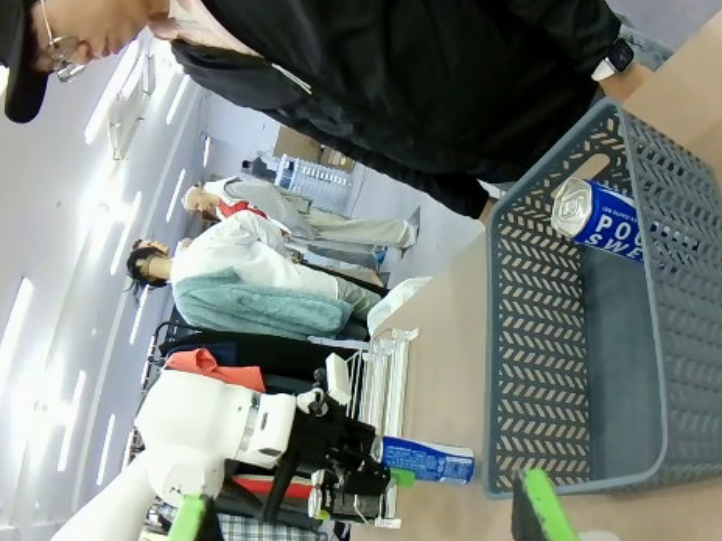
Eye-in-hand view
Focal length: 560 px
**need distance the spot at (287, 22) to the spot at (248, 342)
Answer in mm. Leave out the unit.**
1302

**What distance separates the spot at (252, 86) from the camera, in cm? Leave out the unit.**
70.1

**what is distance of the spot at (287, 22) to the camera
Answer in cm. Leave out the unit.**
59.0

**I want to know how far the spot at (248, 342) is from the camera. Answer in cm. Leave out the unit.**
175.7

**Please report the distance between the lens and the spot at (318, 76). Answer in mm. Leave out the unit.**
629

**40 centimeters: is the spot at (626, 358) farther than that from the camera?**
Yes

